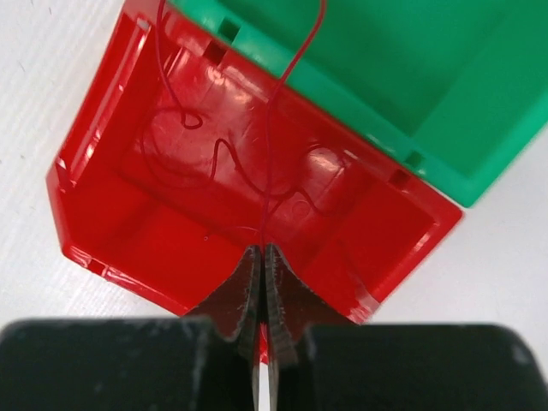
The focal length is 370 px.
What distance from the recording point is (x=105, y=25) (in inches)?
8.16

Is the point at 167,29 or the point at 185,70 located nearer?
the point at 167,29

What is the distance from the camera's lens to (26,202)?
247 mm

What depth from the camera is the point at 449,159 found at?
0.583 feet

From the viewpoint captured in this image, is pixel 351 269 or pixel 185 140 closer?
pixel 351 269

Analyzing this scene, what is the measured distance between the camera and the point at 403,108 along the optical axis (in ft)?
0.722

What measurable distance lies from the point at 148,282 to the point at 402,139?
0.141m

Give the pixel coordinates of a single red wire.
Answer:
(269, 171)

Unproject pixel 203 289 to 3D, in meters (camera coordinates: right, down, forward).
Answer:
(-0.040, 0.047, 0.206)

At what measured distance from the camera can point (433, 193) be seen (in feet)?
0.529

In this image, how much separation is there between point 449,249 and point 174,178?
191mm

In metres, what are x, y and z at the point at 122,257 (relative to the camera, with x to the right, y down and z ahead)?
(-0.080, 0.028, 0.194)

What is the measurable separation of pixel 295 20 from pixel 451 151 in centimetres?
10.9

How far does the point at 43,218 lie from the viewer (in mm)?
250

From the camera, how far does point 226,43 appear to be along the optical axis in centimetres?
14.1

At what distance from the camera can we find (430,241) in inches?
6.56

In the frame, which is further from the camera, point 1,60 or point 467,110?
point 1,60

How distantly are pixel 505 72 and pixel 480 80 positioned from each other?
1.7 centimetres
